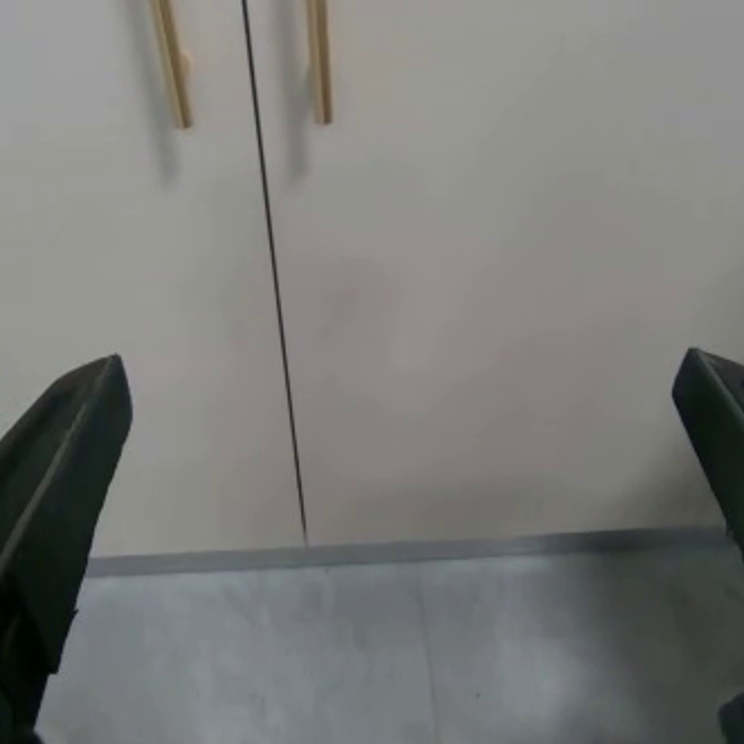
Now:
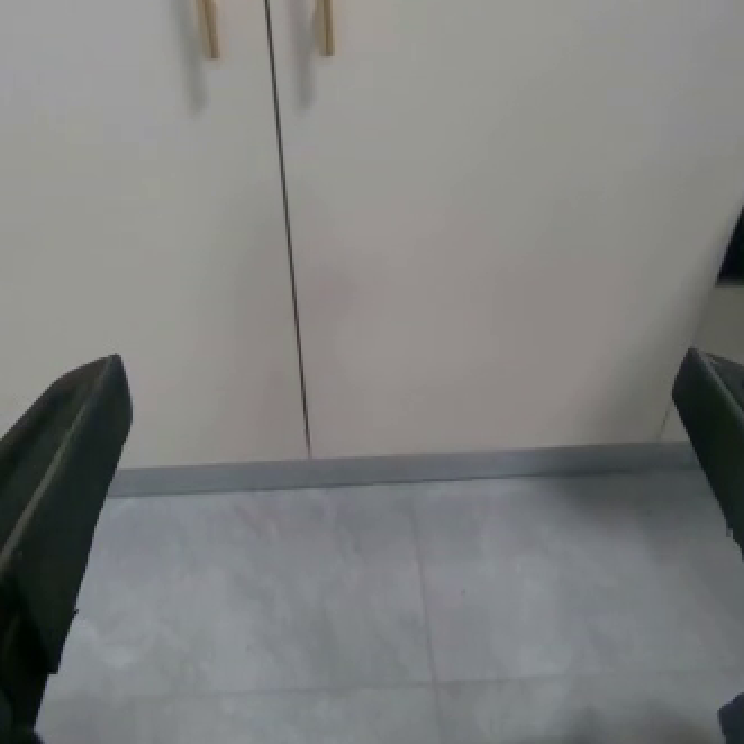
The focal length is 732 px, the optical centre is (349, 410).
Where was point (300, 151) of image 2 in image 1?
[292, 228]
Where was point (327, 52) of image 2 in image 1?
[324, 120]
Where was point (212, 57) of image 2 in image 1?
[184, 126]
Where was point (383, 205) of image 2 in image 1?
[391, 286]
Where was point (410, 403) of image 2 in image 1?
[420, 490]
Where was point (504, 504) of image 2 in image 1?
[522, 585]
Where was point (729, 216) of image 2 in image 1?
out of view
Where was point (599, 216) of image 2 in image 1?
[645, 296]
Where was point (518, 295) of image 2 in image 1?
[546, 380]
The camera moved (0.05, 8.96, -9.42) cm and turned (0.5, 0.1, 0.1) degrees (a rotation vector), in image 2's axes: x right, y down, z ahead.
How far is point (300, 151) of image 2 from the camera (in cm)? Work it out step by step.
Match in image 1: (292, 228)
Lens distortion: small
Without the rotation = (292, 228) rotated by (-0.5, -0.1, -0.1) degrees = (291, 235)
Shift in y = 235 - 151 = 84 px
Pixels from centre = 235 - 410 = -175 px
Depth = (focal length * move down - pixels from centre * move ahead) / shift = (732 * 8.96 - (-175) * (-9.42)) / 84 = (6558.72 - 1648.5) / 84 = 4910.22 / 84 = 58.5 cm
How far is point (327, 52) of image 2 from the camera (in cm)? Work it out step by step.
Match in image 1: (324, 120)
Lens distortion: small
Without the rotation = (324, 120) rotated by (-0.5, -0.1, -0.1) degrees = (322, 127)
Shift in y = 127 - 52 = 75 px
Pixels from centre = 127 - 410 = -283 px
Depth = (focal length * move down - pixels from centre * move ahead) / shift = (732 * 8.96 - (-283) * (-9.42)) / 75 = (6558.72 - 2665.86) / 75 = 3892.86 / 75 = 51.9 cm
